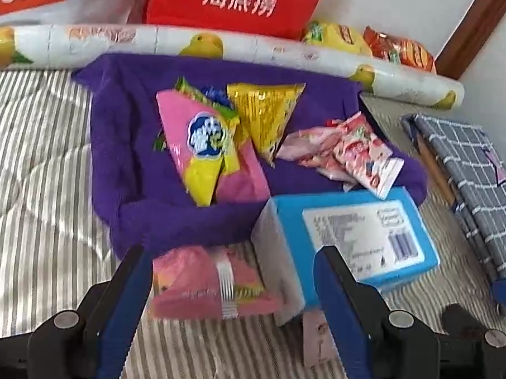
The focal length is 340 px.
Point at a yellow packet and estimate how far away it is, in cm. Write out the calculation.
Location: (265, 108)
Edge pixels: (233, 103), (286, 124)
Apparent span = sqrt((286 - 233)^2 + (124 - 103)^2) = 57 px
Physical span ≈ 5.5 cm
Distance = focal length * physical span / apparent span = 340 * 5.5 / 57 = 32.8 cm
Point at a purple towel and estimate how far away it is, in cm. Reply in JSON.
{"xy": [156, 224], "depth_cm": 23.9}
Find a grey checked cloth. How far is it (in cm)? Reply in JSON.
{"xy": [501, 231], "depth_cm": 37.7}
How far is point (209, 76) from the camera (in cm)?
39.8
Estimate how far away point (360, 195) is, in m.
0.287
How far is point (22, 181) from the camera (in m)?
0.265
